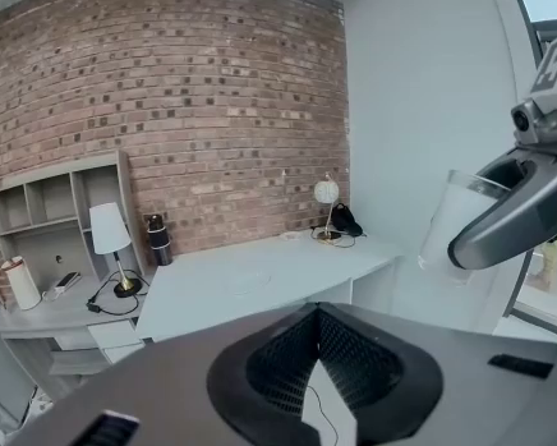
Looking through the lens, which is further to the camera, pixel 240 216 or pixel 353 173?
pixel 353 173

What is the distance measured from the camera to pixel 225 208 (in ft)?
3.599

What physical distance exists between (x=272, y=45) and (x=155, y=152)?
3.009 feet

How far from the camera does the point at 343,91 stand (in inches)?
44.96

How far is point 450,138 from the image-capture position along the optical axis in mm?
629

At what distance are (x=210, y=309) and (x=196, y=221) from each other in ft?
1.885

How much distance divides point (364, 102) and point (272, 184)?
2.702 feet

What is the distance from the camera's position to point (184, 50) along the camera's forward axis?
79.2cm

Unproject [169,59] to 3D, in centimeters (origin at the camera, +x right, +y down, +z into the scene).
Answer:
(-61.8, -83.4, 78.2)

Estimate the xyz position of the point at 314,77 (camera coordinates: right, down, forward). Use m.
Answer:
(0.204, -0.959, 1.056)

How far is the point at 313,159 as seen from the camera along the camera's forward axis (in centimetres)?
120.0

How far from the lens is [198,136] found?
95.1cm

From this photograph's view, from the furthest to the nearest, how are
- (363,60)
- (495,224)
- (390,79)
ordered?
(363,60) → (390,79) → (495,224)

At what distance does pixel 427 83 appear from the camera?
650mm

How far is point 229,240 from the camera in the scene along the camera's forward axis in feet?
3.757

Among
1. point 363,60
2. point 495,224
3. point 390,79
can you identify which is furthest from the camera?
point 363,60

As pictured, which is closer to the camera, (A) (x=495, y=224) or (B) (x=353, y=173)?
(A) (x=495, y=224)

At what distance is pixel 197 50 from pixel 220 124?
45.1cm

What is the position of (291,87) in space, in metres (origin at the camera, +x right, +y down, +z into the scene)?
(0.055, -0.833, 1.033)

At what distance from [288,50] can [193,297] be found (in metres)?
1.413

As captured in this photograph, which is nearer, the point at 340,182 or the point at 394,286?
the point at 394,286

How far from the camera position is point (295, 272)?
801 mm

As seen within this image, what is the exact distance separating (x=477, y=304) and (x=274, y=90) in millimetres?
1616
